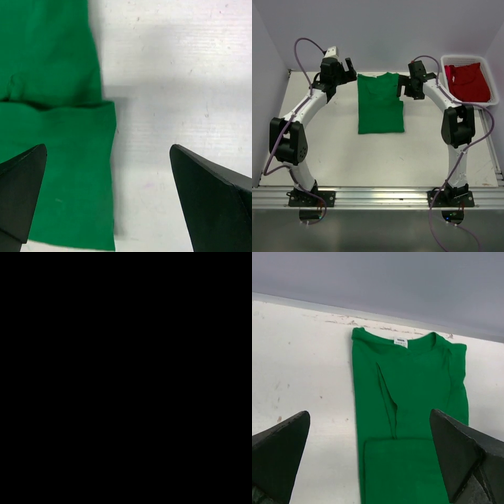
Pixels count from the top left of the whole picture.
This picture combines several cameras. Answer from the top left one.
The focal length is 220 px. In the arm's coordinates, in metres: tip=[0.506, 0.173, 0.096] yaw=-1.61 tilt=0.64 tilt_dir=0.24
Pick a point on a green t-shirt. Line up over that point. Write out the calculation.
Green t-shirt: at (11, 54)
Where the gripper would land: (124, 121)
Error right in the picture ≈ -0.116 m
Error up in the picture ≈ 0.067 m
Picture right, in the arm's axes = (cos(yaw), sin(yaw)) = (cos(-1.61), sin(-1.61)) = (-0.039, -0.999)
Picture up, in the arm's axes = (-sin(yaw), cos(yaw)) = (0.999, -0.039)
Move = error right × picture right + error up × picture up = -0.116 × (-0.039, -0.999) + 0.067 × (0.999, -0.039) = (0.071, 0.113) m
Target = tip + move = (0.506, 0.173) + (0.071, 0.113) = (0.577, 0.286) m
Distance to move = √(0.071² + 0.113²) = 0.133 m
Already lined up (within 0.02 m)? 0.133 ≥ 0.02, so no
